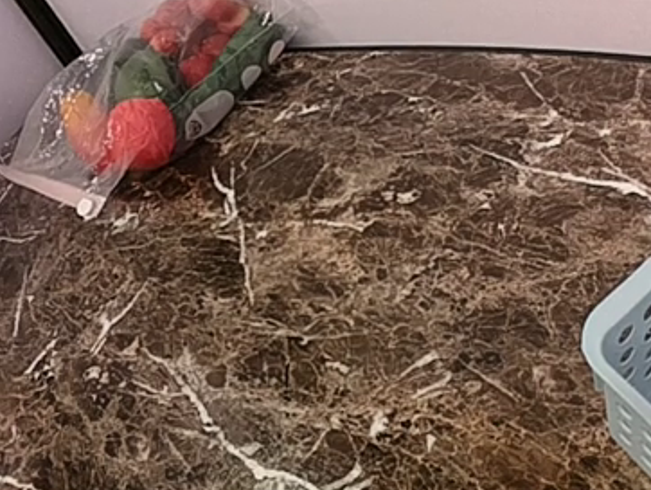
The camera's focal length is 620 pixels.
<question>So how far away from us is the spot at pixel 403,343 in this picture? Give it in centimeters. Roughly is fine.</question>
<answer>34</answer>
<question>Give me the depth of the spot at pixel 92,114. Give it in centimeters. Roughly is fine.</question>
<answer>56</answer>
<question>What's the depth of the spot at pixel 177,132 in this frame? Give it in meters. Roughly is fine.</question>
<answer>0.55</answer>
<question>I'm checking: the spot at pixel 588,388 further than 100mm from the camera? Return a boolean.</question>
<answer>true</answer>
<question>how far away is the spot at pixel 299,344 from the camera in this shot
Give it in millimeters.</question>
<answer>368</answer>
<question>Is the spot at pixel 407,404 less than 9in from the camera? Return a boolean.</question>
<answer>false</answer>
